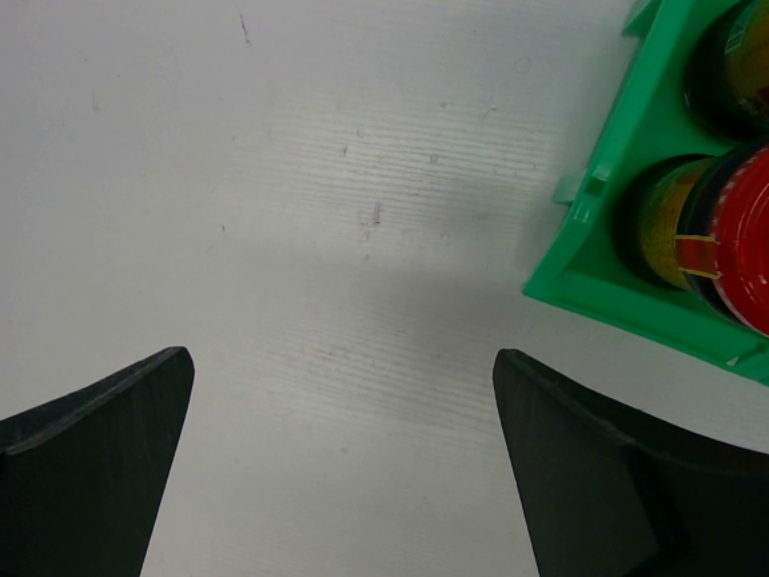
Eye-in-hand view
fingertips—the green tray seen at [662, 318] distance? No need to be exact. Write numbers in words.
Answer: Seventeen centimetres.
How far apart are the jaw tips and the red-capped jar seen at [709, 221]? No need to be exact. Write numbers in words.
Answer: Twelve centimetres.
